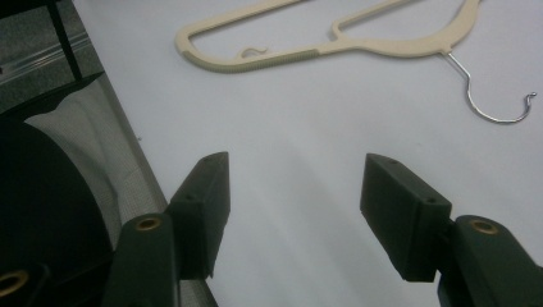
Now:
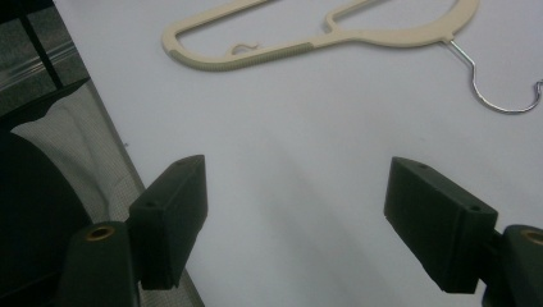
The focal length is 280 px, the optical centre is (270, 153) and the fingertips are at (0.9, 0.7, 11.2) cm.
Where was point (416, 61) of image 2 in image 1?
[415, 71]
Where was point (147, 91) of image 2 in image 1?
[160, 89]
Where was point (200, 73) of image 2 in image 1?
[211, 74]
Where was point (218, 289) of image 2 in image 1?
[226, 277]
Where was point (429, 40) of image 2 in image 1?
[428, 51]
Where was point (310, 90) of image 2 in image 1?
[315, 94]
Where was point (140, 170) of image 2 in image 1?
[152, 164]
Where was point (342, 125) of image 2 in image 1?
[343, 129]
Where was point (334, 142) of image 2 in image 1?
[336, 144]
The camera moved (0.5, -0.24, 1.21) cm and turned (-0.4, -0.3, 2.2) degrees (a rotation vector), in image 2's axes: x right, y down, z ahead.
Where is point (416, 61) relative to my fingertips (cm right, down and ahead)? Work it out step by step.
Match in image 1: (415, 71)
Lens distortion: small
With the camera's turn undone = (415, 71) rotated by (0.4, 0.3, -2.2) degrees = (414, 63)
Shift in x = 414 − 416 = -2 px, too small to triangulate
Estimated depth ≈ 22.3 cm
Right of the camera = (x − centre x) × depth / focal length = (416 − 270) × 22.3 / 280 = 11.6 cm
Down from the camera = (y − centre y) × depth / focal length = (61 − 153) × 22.3 / 280 = -7.3 cm
Offset = (right, down, depth) − fingertips = (11.6, -7.3, 22.3) − (0.9, 0.7, 11.2) = (10.7, -8.0, 11.1) cm
Between the fingers? no
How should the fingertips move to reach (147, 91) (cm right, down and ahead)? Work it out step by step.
Match in image 1: (160, 89)
Lens distortion: small
With the camera's turn undone = (160, 89) rotated by (0.4, 0.3, -2.2) degrees = (159, 91)
Shift in x = 159 − 147 = 12 px
Pixels from centre = 159 − 270 = -111 px
Depth = (focal length × move right − pixels from centre × move ahead) / shift = (280 × 0.5 − (-111) × 1.21) / 12 = (140 − (-134.31)) / 12 = 274.31 / 12 = 22.9 cm
Right of the camera = (x − centre x) × depth / focal length = (147 − 270) × 22.9 / 280 = -10.1 cm
Down from the camera = (y − centre y) × depth / focal length = (91 − 153) × 22.9 / 280 = -5.1 cm
Offset = (right, down, depth) − fingertips = (-10.1, -5.1, 22.9) − (0.9, 0.7, 11.2) = (-11.0, -5.8, 11.7) cm
Between the fingers? no
